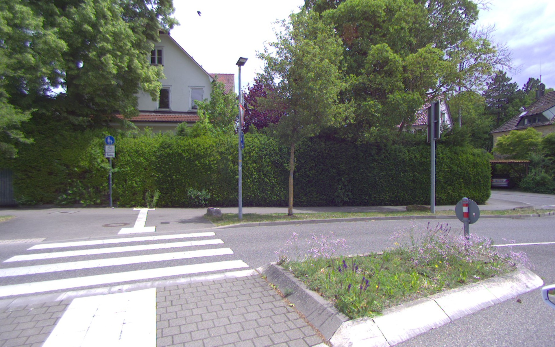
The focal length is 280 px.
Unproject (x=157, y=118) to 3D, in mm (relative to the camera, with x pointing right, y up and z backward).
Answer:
(-7987, 3578, -18672)

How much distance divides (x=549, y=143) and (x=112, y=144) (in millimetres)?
35559

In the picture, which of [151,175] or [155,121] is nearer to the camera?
[151,175]

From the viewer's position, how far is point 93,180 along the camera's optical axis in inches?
515

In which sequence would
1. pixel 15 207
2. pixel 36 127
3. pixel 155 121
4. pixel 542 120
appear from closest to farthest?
pixel 15 207 → pixel 36 127 → pixel 155 121 → pixel 542 120

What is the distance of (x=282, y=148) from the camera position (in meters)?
14.3

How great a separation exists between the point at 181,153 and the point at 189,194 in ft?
6.40

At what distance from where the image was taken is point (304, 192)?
1453 cm

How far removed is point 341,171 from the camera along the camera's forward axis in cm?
1478

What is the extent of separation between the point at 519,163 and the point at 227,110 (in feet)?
99.4

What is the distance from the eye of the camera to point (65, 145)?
1288 centimetres

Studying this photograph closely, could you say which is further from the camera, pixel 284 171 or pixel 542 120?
pixel 542 120

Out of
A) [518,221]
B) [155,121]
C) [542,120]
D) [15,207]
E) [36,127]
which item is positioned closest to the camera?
[518,221]

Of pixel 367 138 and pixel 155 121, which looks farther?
pixel 155 121

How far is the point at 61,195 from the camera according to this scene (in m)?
12.9

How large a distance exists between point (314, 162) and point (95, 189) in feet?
34.7

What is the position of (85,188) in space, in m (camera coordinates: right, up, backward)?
(-9.06, -0.59, -13.32)

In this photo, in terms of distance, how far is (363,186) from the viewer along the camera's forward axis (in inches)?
591

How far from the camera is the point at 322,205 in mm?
13790

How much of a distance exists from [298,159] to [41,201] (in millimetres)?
12045

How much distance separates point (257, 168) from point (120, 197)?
653cm

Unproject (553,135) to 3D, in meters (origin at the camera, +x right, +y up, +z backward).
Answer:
(24.98, 3.50, -25.99)

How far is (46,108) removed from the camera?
12945 mm
